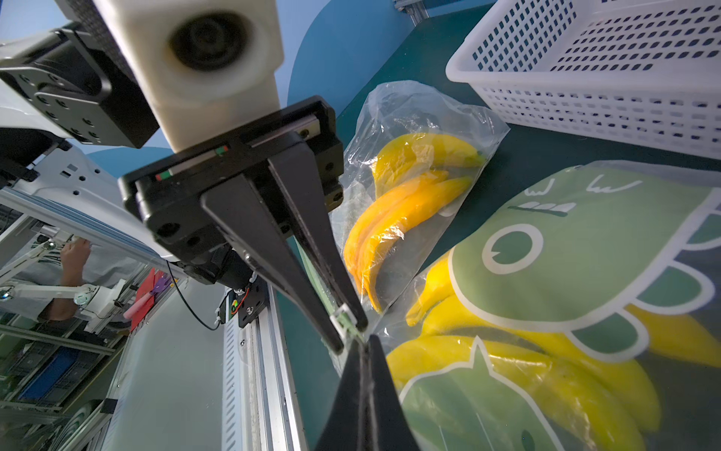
Q1. i need the depth for the spot at pixel column 454, row 149
I need it in m.
A1. 0.317 m

Q2. Give me the depth of the spot at pixel column 159, row 292. I need it in m.
A2. 0.862 m

Q3. Checking: how far is the spot at pixel column 256, row 160 from my camera right now (m)?
A3. 0.106 m

Q4. Which one is closer to the lens, the spot at pixel column 329, row 66 or the spot at pixel column 159, row 165, in this image?
A4. the spot at pixel column 159, row 165

Q5. Tell me the distance between the camera and the spot at pixel column 394, row 380. I need it in m.
A5. 0.219 m

